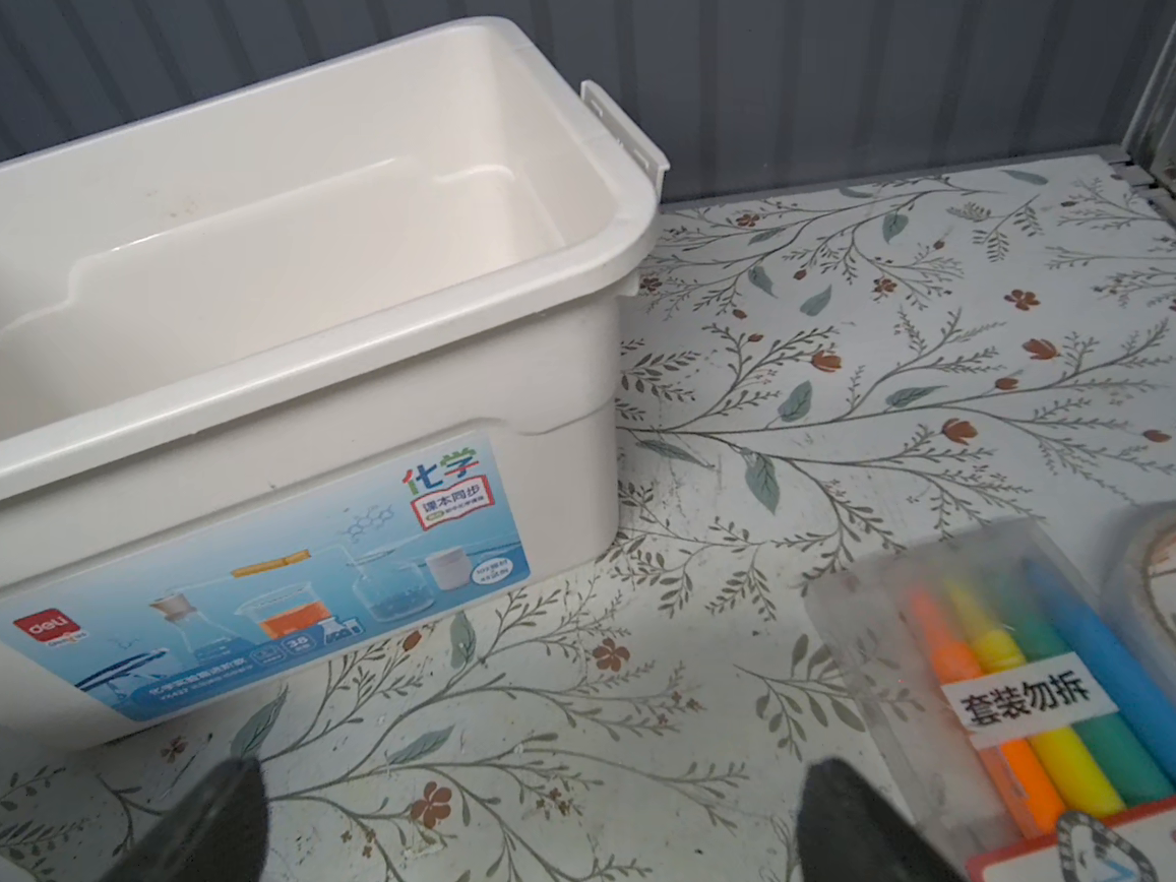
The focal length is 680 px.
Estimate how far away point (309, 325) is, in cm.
42.0
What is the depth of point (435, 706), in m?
0.293
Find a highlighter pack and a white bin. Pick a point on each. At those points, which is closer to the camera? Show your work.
Highlighter pack: pixel (1061, 784), depth ≈ 22.0 cm
White bin: pixel (343, 259), depth ≈ 40.5 cm
Comparison: 22.0 < 40.5
Closer to the camera: highlighter pack
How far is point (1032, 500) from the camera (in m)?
0.305
